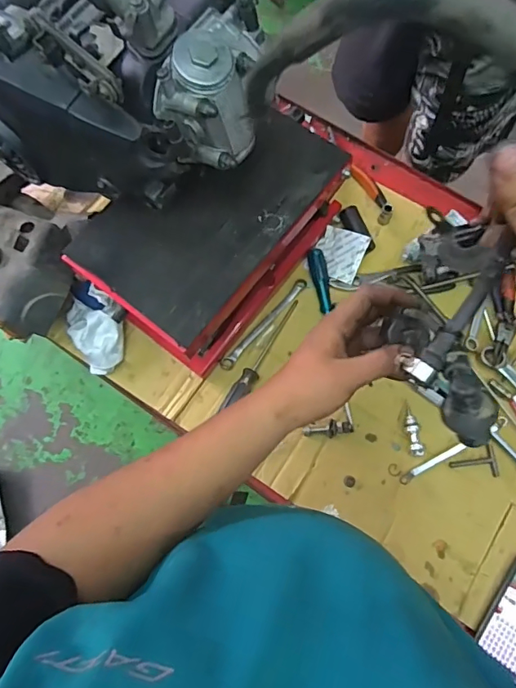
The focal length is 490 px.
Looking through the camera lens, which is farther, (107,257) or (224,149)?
(107,257)

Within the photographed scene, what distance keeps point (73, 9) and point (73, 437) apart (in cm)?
118.7

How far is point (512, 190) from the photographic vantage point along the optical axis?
0.232m

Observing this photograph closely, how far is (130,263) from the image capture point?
26.13 inches

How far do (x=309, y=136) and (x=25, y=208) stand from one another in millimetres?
483

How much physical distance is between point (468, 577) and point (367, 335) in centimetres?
44.5

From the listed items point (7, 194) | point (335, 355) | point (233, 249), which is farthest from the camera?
point (7, 194)

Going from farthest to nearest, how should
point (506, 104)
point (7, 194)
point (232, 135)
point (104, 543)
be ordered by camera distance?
point (506, 104), point (7, 194), point (232, 135), point (104, 543)

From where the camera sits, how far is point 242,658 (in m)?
0.231

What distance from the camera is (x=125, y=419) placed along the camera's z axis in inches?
57.32

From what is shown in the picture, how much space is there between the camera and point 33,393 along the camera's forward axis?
1.494 metres

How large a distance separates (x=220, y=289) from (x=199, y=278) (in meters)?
0.033

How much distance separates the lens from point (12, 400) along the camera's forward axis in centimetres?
148.9

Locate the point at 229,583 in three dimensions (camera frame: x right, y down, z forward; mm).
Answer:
(-17, 143, 295)

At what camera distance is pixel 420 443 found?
715 millimetres

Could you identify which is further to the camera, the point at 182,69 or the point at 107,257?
the point at 107,257

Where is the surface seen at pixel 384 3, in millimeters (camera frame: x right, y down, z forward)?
(54, -144, 208)

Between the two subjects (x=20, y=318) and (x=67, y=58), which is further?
(x=20, y=318)

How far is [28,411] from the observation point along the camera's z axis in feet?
4.875

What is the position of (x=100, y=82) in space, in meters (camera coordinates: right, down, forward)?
(-0.142, -0.235, 0.444)

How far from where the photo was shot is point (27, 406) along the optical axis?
58.49 inches

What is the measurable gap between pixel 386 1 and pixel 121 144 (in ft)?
1.166

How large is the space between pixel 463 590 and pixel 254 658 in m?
0.563
